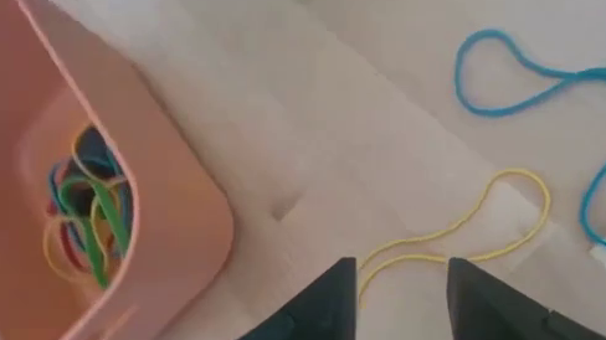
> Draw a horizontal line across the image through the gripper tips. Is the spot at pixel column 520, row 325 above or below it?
below
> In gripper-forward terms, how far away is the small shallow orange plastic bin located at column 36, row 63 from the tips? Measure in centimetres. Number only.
17.8
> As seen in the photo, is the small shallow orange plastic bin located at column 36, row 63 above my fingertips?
yes
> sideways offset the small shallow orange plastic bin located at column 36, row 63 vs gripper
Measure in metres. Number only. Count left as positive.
+0.222
